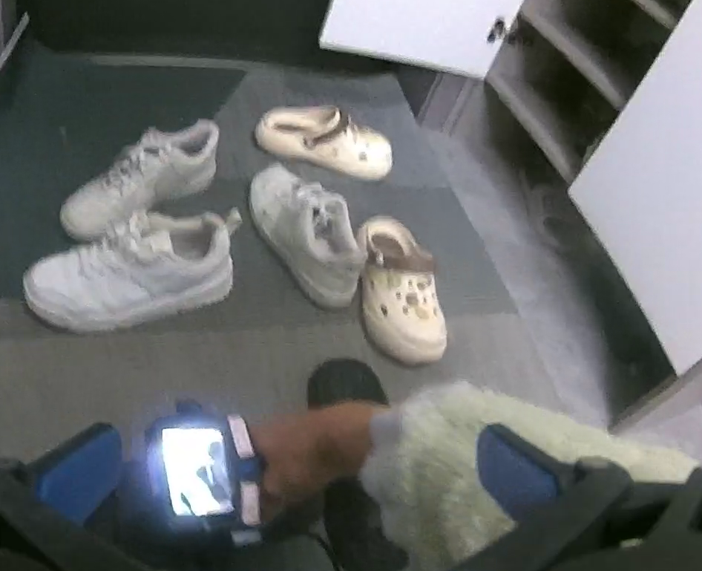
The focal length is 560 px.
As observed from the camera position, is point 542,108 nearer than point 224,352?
No

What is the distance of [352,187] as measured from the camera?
1.010m

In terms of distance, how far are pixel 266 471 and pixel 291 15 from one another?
1026 millimetres

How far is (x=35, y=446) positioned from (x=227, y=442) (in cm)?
32.7

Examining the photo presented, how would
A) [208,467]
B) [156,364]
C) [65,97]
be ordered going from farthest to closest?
[65,97], [156,364], [208,467]

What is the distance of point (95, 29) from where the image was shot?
987 millimetres

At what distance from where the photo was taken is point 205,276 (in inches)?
27.55

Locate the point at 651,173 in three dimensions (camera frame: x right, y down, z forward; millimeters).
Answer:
(474, -177, 763)

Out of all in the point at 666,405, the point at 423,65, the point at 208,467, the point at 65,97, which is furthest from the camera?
the point at 423,65

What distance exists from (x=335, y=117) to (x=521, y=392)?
574 mm

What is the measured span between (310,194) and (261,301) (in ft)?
0.575

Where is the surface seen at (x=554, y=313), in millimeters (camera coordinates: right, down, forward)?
(384, 51, 989)

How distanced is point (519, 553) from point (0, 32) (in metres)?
1.048

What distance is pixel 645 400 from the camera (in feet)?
2.600

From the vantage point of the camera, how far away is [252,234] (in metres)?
0.854

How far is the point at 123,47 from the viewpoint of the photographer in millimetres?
1047

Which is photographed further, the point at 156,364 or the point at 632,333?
the point at 632,333

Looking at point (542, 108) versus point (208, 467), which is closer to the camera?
point (208, 467)

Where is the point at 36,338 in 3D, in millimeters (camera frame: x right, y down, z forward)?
(-401, 66, 623)

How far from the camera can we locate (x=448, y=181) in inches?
44.42

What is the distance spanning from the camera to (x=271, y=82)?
116.6 cm

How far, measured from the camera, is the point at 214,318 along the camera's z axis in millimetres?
738

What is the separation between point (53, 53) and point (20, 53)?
97 mm
